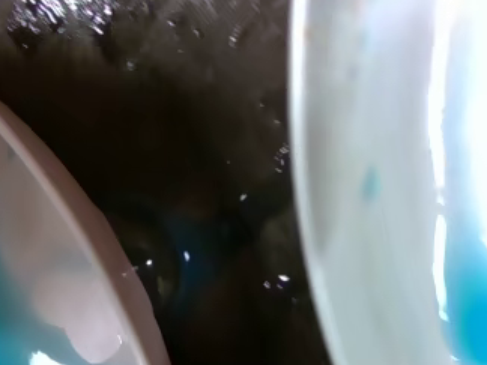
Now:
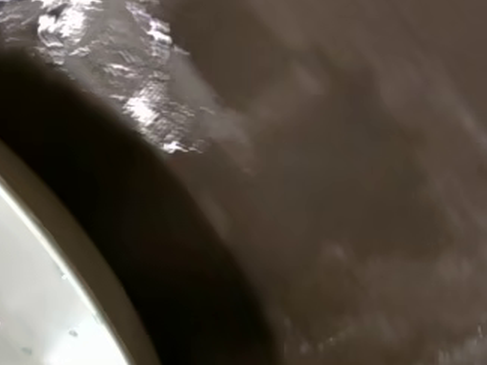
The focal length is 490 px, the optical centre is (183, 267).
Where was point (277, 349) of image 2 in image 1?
moved
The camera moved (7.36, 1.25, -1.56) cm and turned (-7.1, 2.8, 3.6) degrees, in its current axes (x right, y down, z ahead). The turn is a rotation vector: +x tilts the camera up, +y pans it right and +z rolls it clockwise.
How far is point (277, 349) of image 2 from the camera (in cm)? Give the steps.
In image 1: it moved, so can't triangulate
Depth ≈ 8.5 cm
